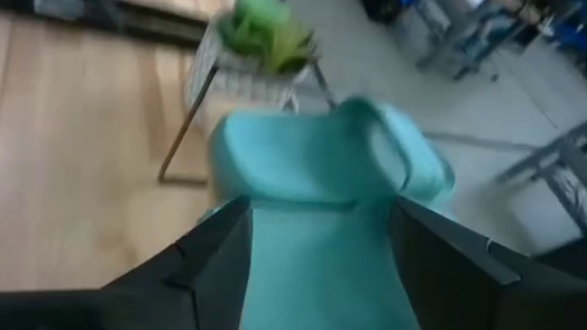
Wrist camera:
Operator: does the point at x=368, y=188 sit closer to the lens than the point at x=560, y=108 does
Robot: Yes
Operator: In three-dimensional space, how far apart are the teal slide located at x=319, y=183 and the point at x=560, y=108?
Robot: The real-world distance between the teal slide located at x=319, y=183 and the point at x=560, y=108 is approximately 550.9 cm.
Operator: Looking at this photo, what's the depth of the teal slide located at x=319, y=183?
Robot: Along the camera's viewing axis, the teal slide located at x=319, y=183 is 27.4 cm out.
Operator: delta depth the point at x=207, y=191 vs the point at x=460, y=296?
Robot: The camera's distance to the point at x=207, y=191 is greater than its distance to the point at x=460, y=296 by 35.9 cm.
Operator: Is the point at x=283, y=293 nearer the camera than the point at x=222, y=42 is?
Robot: Yes
Operator: Where along the depth axis is the point at x=428, y=83, counting from the camera?
Robot: The distance between the lens and the point at x=428, y=83 is 306.0 cm.
